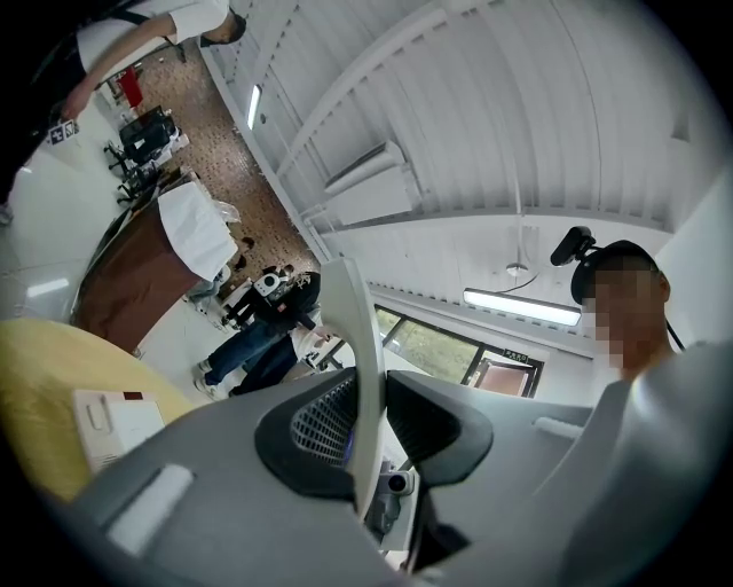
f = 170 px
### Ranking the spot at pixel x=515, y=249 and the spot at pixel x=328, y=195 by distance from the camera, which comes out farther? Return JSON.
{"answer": "spot at pixel x=328, y=195"}

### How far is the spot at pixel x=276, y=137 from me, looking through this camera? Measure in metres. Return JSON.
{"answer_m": 2.6}

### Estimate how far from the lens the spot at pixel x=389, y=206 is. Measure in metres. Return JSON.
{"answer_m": 1.9}

